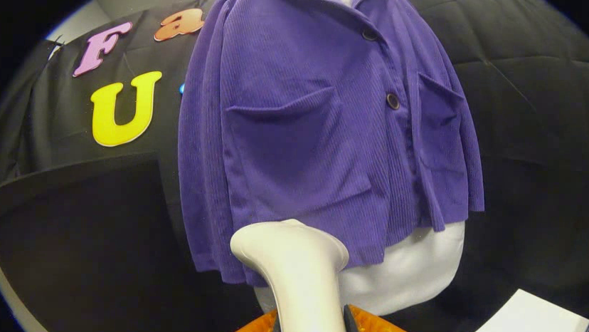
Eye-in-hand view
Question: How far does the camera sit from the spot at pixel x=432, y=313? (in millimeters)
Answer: 705 mm

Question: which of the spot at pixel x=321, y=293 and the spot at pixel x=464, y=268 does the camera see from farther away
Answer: The spot at pixel x=464, y=268

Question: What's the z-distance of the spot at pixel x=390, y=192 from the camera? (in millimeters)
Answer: 237 mm

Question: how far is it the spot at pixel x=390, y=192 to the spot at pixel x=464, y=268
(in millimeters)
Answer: 760 mm

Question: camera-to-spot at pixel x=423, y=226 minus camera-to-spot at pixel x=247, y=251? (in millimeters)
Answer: 89 mm

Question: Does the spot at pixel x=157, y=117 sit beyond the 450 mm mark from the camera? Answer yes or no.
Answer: Yes

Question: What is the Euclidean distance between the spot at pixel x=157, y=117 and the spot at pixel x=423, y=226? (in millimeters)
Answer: 876 mm

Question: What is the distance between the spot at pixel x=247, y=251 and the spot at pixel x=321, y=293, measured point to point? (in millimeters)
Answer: 67 mm

